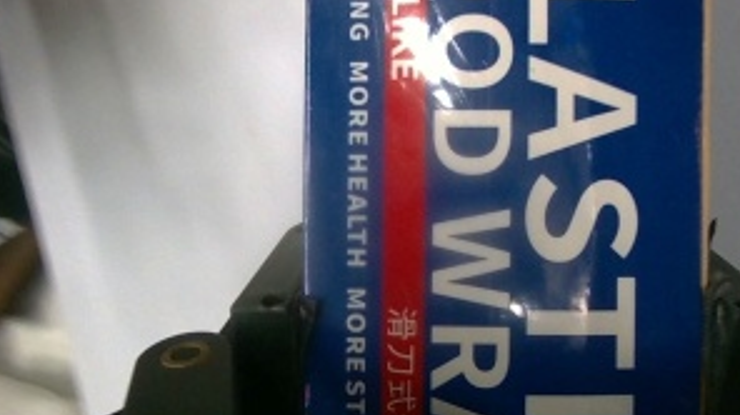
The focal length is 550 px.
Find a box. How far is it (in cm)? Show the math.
Position in the image: (506, 156)
Edge pixels: (308, 229), (701, 229)
Apparent size = 701 − 308 = 393 px
Physical size ≈ 5.3 cm
Depth = focal length × physical size / apparent size = 550 × 5.3 / 393 = 7.4 cm
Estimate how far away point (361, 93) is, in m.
0.07
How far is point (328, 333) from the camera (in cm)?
7.4
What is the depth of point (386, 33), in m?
0.07
